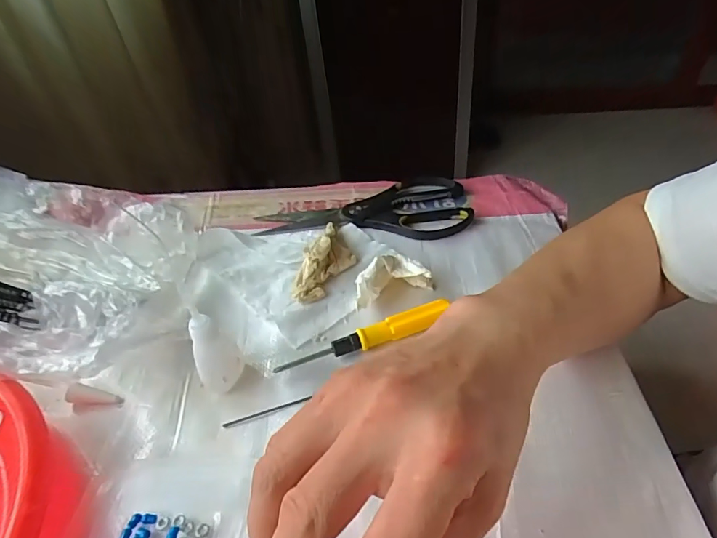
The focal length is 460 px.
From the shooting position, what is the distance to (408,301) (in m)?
0.40

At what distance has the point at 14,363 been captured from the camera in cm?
31.6

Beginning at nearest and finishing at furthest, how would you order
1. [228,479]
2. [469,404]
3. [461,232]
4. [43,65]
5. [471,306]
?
[469,404] → [471,306] → [228,479] → [461,232] → [43,65]

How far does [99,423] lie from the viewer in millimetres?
344

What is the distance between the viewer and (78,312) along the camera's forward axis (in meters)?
0.36

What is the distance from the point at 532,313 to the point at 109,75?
4.003ft

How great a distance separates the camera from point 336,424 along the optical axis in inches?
6.89

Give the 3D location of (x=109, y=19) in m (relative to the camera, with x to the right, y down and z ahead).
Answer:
(-0.529, -0.534, 1.045)

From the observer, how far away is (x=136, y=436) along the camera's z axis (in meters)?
0.33

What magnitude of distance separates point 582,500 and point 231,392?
24.7cm

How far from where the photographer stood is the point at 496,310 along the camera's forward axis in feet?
0.76

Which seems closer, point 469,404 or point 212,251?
point 469,404

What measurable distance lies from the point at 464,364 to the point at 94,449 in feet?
0.91

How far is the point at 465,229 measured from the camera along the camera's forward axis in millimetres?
458

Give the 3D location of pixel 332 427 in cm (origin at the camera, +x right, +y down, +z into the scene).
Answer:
(-0.9, 6.0, 17.5)

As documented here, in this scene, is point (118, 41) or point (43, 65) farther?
point (118, 41)

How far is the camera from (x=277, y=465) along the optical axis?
0.17 metres

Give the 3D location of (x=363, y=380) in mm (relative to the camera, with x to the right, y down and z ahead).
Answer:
(3, 43, 181)

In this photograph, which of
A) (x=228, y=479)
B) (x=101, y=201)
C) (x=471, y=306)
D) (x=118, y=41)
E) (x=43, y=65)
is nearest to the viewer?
(x=471, y=306)

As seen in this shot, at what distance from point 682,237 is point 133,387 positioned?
1.326 ft

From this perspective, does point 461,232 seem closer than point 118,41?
Yes

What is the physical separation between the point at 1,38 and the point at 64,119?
180 mm

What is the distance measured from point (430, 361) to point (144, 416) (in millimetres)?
248
